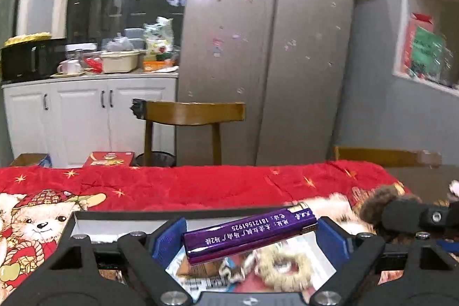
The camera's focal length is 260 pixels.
(1) How much is the width of the purple lighter in mm?
Solution: Approx. 19 mm.
(2) Which object has the greater depth, the red bear-print cloth or the purple lighter?
Solution: The red bear-print cloth.
(3) Which is nearer to the camera, would you say: the brown scrunchie at (x=374, y=205) or the cream scrunchie at (x=283, y=267)?
Solution: The brown scrunchie.
(4) The fridge is how far from the camera in mm?
Solution: Approx. 1246 mm.
